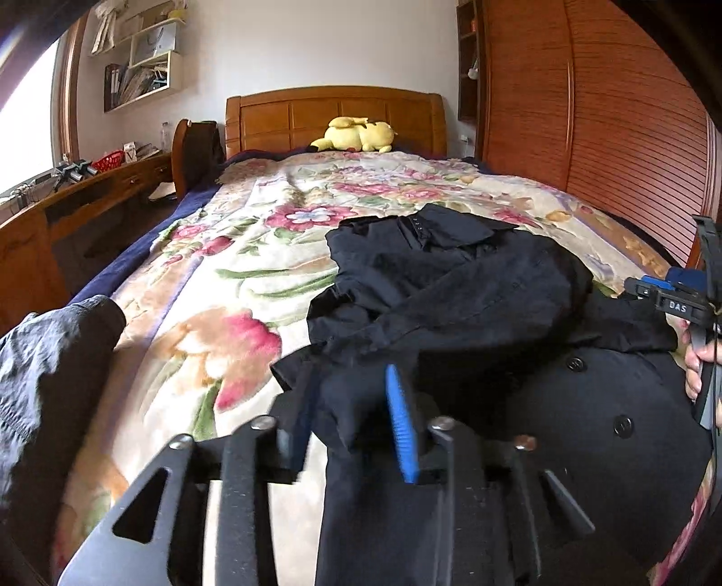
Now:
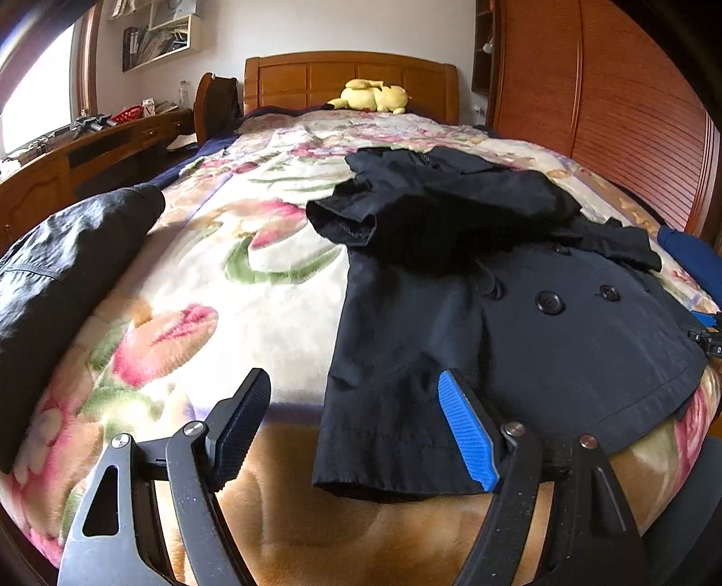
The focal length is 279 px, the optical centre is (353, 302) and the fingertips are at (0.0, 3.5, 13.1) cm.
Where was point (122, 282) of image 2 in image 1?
[93, 430]
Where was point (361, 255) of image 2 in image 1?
[340, 452]
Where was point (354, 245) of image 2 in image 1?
[331, 445]
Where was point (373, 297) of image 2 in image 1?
[354, 516]
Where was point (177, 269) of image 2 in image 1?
[143, 431]
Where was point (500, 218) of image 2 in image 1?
[510, 345]
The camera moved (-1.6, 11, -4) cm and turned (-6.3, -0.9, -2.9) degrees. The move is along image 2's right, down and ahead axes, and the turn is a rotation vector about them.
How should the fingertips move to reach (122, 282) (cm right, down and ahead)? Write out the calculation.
Same point in image 1: (93, 430)
Lens distortion: too large to triangulate
Estimated depth ≈ 20.5 cm
Right of the camera ≈ -22.9 cm
Down from the camera ≈ -2.0 cm
Offset = (right, down, depth) - fingertips = (-22.9, -2.0, 20.5) - (0.0, 3.5, 13.1) = (-22.9, -5.5, 7.4) cm
Would closing now pinch that exact spot? no
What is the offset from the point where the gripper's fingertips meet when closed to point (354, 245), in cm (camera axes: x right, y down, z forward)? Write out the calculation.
Same point in image 1: (331, 445)
Lens distortion: large, but it has little effect on this depth
Without the rotation = (331, 445) rotated by (6.3, 0.9, 2.9) degrees = (330, 407)
Shift in y = 407 - 245 = 162 px
Pixels from centre = 407 - 302 = 105 px
Depth = (focal length × move down - pixels from centre × move ahead) / shift = (279 × 11 - 105 × (-4)) / 162 = (3069 - (-420)) / 162 = 3489 / 162 = 21.5 cm
Right of the camera = (x - centre x) × depth / focal length = (354 - 353) × 21.5 / 279 = 0.1 cm
Down from the camera = (y - centre y) × depth / focal length = (245 - 302) × 21.5 / 279 = -4.4 cm
Offset = (right, down, depth) - fingertips = (0.1, -4.4, 21.5) - (0.0, 3.5, 13.1) = (0.1, -7.9, 8.4) cm
Would closing now pinch that exact spot? no
